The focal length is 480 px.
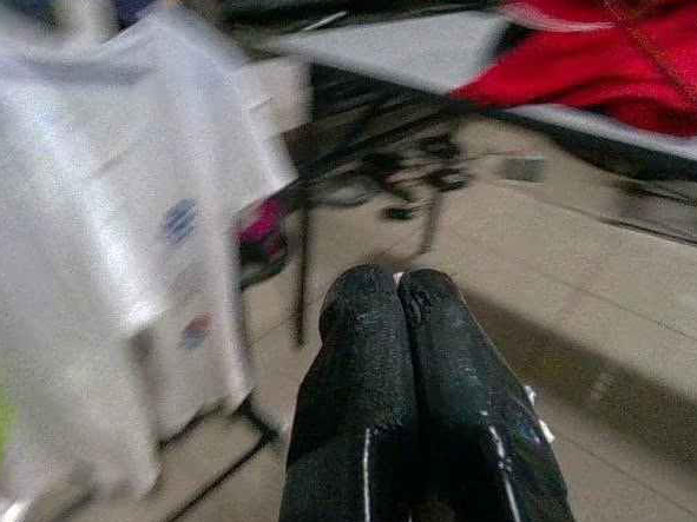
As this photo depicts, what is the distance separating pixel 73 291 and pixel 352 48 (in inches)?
22.42

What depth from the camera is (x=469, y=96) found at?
1.900ft

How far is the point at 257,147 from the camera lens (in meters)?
0.54

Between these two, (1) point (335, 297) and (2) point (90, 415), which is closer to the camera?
(1) point (335, 297)

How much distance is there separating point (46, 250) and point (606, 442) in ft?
3.42

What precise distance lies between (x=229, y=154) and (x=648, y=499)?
0.96 metres

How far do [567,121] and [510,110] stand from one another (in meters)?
0.07

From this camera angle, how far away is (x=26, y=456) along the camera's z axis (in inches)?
24.49

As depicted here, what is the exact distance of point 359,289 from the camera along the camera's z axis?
0.267 ft

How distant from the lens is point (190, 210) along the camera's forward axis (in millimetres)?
564

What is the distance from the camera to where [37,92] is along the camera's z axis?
374mm

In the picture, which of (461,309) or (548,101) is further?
(548,101)

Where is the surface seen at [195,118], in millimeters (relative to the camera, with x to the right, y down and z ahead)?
(-163, -153, 512)

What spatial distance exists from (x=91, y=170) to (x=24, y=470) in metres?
0.46

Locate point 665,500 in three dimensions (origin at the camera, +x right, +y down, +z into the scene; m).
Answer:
(0.596, 0.450, 0.888)

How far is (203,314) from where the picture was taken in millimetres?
641

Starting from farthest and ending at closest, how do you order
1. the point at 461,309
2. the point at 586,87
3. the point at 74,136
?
1. the point at 586,87
2. the point at 74,136
3. the point at 461,309

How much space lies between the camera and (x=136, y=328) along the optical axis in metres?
0.45

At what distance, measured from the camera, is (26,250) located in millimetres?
444

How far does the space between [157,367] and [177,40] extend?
423mm

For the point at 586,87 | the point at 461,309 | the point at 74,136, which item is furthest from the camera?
the point at 586,87

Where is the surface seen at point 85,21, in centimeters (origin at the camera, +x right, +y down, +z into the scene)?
(-24.8, -22.6, 45.1)

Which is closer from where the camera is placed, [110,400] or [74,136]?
[74,136]
